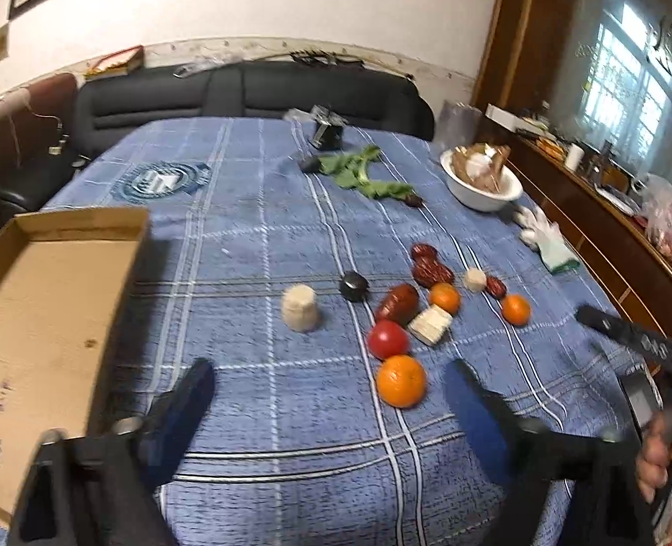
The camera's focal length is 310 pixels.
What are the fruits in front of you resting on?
A blue patterned tablecloth.
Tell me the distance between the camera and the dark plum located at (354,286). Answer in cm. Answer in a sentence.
The z-distance from the camera to the dark plum located at (354,286) is 26.2 centimeters.
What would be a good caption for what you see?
A robot gripper faces a cloth-covered table scattered with small fruits, leafy greens and a cardboard box.
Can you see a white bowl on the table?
Yes, there is a white bowl near the right side of the table.
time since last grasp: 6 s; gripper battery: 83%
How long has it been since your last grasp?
It has been 6 seconds since my last grasp.
